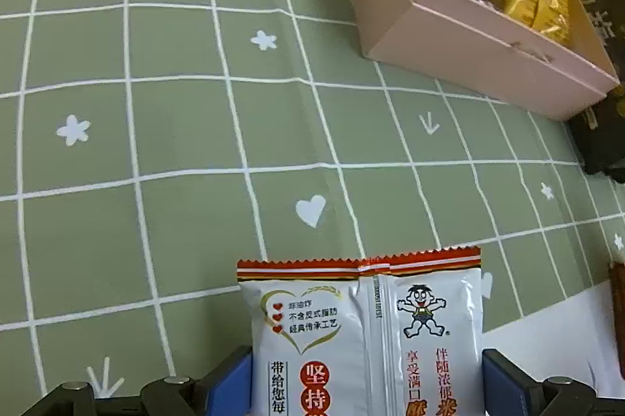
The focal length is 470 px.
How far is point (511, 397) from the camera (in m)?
0.112
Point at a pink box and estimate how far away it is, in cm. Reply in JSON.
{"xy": [420, 25], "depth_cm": 24.2}
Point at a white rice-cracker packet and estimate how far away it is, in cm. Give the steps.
Pixel: (364, 352)
Edge pixels: (253, 373), (480, 371)
Apparent size = sqrt((480 - 253)^2 + (373 - 371)^2) = 227 px
Real size: about 6.7 cm
Depth = focal length * real size / apparent size = 470 * 6.7 / 227 = 13.9 cm
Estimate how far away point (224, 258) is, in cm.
18.4
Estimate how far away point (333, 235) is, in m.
0.214
